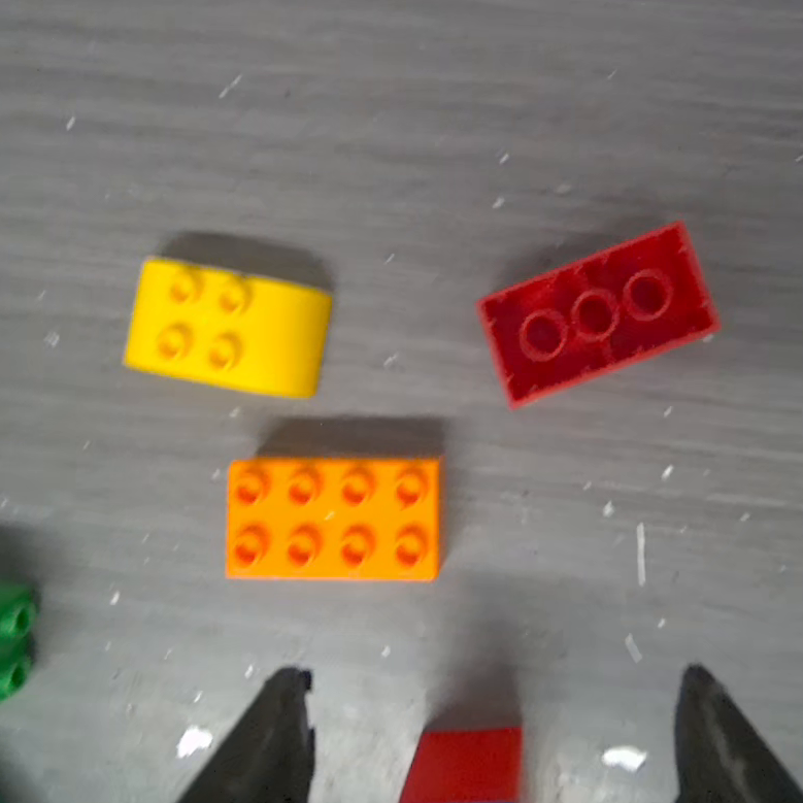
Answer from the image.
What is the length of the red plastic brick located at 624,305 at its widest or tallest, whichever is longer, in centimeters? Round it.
About 6 cm.
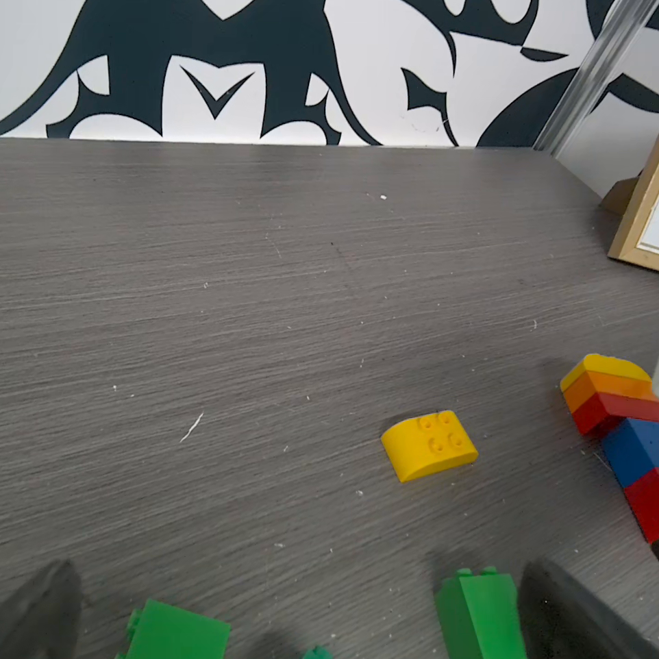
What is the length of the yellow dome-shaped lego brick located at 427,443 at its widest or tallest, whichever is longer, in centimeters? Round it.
About 6 cm.
